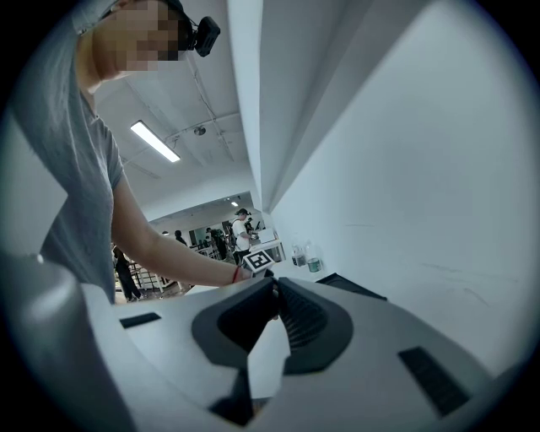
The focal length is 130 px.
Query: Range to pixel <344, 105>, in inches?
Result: approx. 8.4 inches
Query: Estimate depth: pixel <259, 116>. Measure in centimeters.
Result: approx. 35.5 centimeters
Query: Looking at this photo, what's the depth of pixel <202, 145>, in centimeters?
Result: approx. 234.6 centimeters
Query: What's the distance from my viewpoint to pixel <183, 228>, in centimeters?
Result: approx. 374.1 centimeters
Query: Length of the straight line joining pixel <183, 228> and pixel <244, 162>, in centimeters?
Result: approx. 293.7 centimeters
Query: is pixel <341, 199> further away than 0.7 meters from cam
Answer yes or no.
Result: no
